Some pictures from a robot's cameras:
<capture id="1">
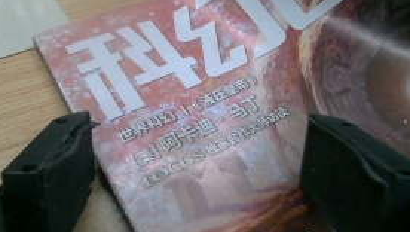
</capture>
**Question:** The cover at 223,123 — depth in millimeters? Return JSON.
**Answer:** {"estimate_mm": 116}

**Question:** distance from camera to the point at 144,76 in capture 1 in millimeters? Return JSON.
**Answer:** {"estimate_mm": 123}

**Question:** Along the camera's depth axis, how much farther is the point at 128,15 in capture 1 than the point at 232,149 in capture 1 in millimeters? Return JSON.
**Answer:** {"estimate_mm": 31}

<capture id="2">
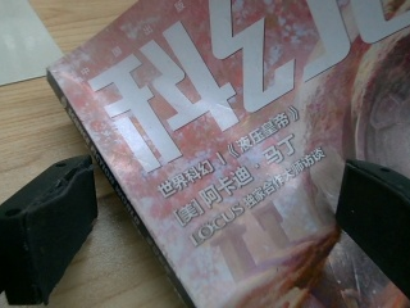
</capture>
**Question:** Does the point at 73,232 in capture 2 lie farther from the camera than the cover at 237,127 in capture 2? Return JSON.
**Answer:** {"estimate": false}

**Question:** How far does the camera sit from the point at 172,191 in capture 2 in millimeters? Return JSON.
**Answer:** {"estimate_mm": 89}

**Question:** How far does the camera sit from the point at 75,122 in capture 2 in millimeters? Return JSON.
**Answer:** {"estimate_mm": 96}

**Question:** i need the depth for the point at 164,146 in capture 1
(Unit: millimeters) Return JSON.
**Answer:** {"estimate_mm": 108}

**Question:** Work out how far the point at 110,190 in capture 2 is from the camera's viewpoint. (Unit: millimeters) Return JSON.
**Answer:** {"estimate_mm": 102}

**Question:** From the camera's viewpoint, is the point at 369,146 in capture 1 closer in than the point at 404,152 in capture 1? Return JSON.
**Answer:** {"estimate": true}

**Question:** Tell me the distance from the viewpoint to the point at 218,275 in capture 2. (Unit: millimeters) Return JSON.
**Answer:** {"estimate_mm": 78}

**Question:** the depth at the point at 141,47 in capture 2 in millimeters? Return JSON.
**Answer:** {"estimate_mm": 103}

